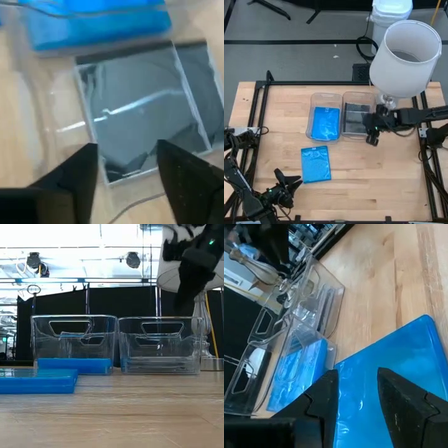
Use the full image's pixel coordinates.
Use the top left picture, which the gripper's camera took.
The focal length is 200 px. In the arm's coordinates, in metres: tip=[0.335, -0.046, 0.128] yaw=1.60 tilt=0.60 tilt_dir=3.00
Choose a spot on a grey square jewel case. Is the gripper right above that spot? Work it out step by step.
Grey square jewel case: pixel (151, 112)
Going straight down, the gripper lands at: (104, 154)
Offset right in the image ≈ 0.061 m
Offset up in the image ≈ 0.053 m
Image right, in the arm's axes = (cos(yaw), sin(yaw)) = (cos(1.60), sin(1.60)) = (-0.029, 1.000)
Image up, in the arm's axes = (-sin(yaw), cos(yaw)) = (-1.000, -0.029)
Move = offset right * image right + offset up * image up = 0.061 * (-0.029, 1.000) + 0.053 * (-1.000, -0.029) = (-0.055, 0.059) m
Target = tip + move = (0.335, -0.046) + (-0.055, 0.059) = (0.280, 0.013) m
Distance to move = sqrt((-0.055)^2 + 0.059^2) = 0.081 m
Lined up (within 0.02 m)? 0.081 >= 0.02, so no
